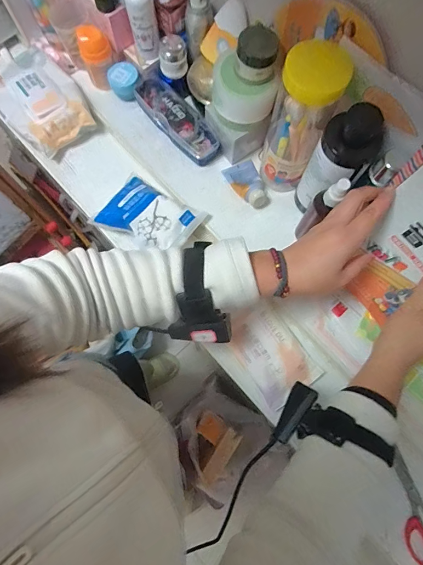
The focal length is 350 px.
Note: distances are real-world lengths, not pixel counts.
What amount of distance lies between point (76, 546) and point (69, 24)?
684 mm

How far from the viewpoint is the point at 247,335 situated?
0.51 meters

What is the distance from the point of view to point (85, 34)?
21.27 inches

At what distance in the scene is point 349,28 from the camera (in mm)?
373

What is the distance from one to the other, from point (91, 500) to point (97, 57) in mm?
608

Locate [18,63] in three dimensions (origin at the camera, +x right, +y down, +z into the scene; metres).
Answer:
(-0.314, -0.357, 0.576)

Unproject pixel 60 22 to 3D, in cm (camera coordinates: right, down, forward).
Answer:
(-24.2, -41.7, 56.5)

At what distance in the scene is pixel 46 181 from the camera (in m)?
1.13

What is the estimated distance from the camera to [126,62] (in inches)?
22.75

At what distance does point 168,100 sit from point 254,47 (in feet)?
0.56

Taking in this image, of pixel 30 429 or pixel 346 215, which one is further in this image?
pixel 346 215

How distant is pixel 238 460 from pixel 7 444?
784mm

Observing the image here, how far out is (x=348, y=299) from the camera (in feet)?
1.68

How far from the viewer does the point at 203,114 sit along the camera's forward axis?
1.809 ft

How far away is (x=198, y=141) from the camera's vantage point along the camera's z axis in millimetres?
553

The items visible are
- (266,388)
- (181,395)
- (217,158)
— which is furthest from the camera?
(181,395)

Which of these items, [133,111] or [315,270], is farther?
[133,111]

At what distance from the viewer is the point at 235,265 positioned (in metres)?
0.36

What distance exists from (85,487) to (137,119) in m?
0.55

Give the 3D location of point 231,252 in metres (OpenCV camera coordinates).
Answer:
(0.021, -0.032, 0.370)

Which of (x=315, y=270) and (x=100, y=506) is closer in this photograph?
(x=100, y=506)

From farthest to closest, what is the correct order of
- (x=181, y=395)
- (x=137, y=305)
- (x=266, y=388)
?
(x=181, y=395), (x=266, y=388), (x=137, y=305)

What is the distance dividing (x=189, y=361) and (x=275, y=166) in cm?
102.9
